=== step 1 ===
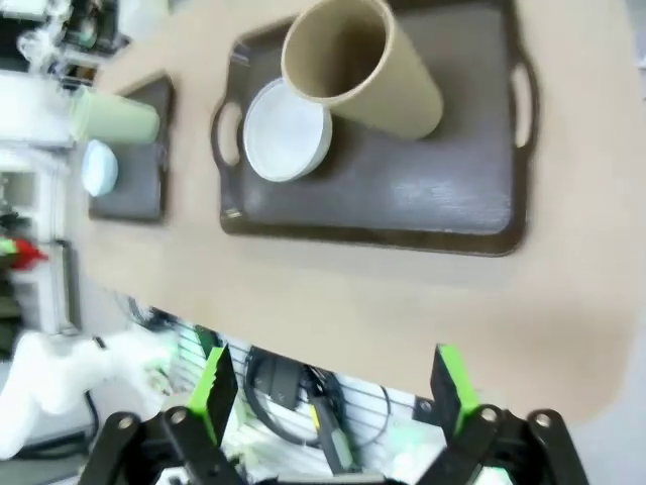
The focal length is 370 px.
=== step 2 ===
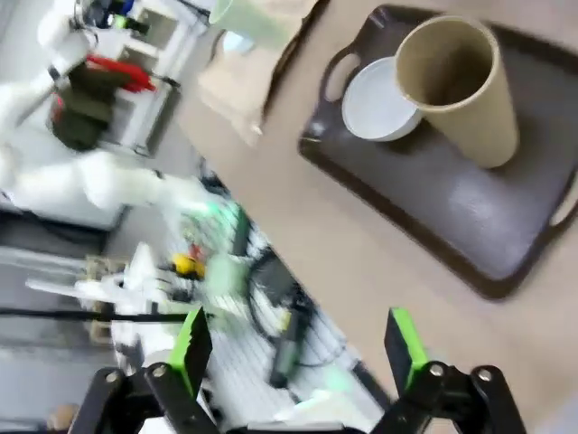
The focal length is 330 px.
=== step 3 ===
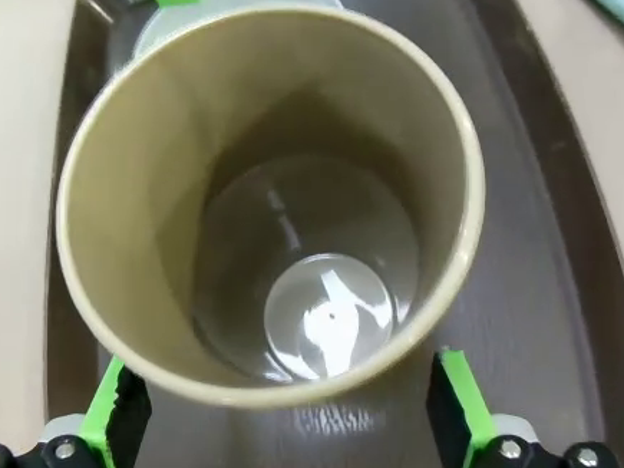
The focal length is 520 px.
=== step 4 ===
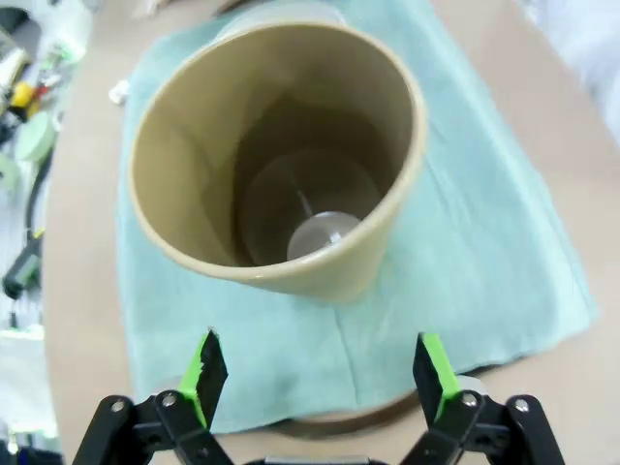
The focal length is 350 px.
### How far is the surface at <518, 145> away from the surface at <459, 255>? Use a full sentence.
The actual distance between the surface at <518, 145> and the surface at <459, 255> is close to 109 mm.

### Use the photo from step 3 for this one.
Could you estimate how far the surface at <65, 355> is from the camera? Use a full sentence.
The z-distance from the camera to the surface at <65, 355> is 243 mm.

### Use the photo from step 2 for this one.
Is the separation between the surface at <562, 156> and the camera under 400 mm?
Yes

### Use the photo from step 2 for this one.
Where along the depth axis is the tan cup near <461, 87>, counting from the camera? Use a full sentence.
The distance between the lens and the tan cup near <461, 87> is 279 mm.

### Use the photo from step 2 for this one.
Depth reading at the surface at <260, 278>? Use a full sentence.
The range from the camera to the surface at <260, 278> is 762 mm.

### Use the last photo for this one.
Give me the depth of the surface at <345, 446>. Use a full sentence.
The z-distance from the camera to the surface at <345, 446> is 207 mm.

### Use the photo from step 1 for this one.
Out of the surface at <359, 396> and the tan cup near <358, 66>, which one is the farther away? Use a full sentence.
Of the surface at <359, 396> and the tan cup near <358, 66>, the one farther from the camera is the surface at <359, 396>.

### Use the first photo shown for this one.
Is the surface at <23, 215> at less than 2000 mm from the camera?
No

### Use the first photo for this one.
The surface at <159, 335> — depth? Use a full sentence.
Looking through the camera, the surface at <159, 335> is about 877 mm away.

